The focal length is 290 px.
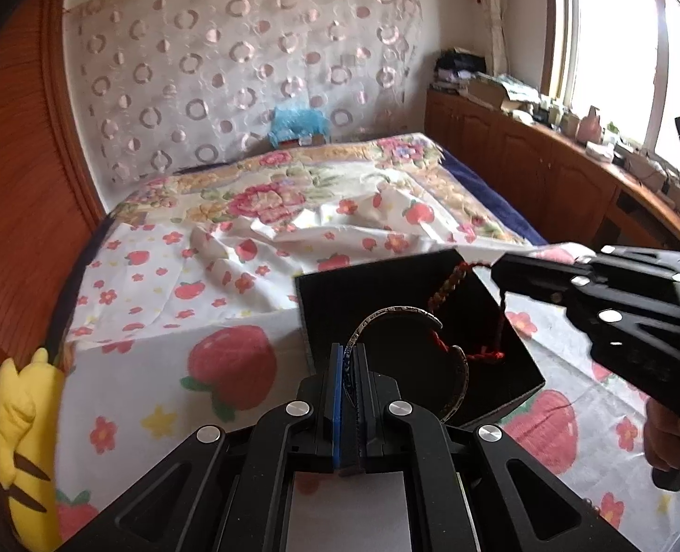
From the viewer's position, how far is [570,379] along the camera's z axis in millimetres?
179

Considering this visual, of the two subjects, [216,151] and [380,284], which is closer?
[380,284]

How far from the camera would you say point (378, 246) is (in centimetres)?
67.8

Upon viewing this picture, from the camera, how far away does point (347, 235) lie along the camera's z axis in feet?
2.292

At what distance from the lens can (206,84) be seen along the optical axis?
1.342m

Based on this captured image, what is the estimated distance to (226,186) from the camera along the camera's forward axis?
1.031m

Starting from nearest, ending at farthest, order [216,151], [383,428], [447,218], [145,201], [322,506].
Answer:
1. [383,428]
2. [322,506]
3. [447,218]
4. [145,201]
5. [216,151]

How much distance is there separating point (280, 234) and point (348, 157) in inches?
23.74

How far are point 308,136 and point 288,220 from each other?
1.091 metres

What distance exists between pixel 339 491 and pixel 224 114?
6.415 ft

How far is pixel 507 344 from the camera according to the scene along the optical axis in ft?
0.526

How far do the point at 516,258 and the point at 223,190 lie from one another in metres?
1.093

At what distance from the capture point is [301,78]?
5.051 feet

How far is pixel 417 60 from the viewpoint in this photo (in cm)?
156.7

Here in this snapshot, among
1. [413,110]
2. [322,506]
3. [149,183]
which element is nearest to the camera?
[322,506]

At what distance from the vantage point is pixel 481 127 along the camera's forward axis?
1424 mm

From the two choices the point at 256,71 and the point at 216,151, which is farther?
the point at 216,151

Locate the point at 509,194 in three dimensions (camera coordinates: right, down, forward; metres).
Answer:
(0.962, -0.470, 1.384)

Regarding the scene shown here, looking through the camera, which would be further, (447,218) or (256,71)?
(256,71)

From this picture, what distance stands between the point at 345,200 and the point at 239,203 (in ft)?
1.215

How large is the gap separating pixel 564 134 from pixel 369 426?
1780 millimetres

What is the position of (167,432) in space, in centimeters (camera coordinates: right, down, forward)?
(-13.0, 11.6, 16.3)

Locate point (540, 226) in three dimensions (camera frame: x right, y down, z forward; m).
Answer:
(1.050, -0.266, 1.232)
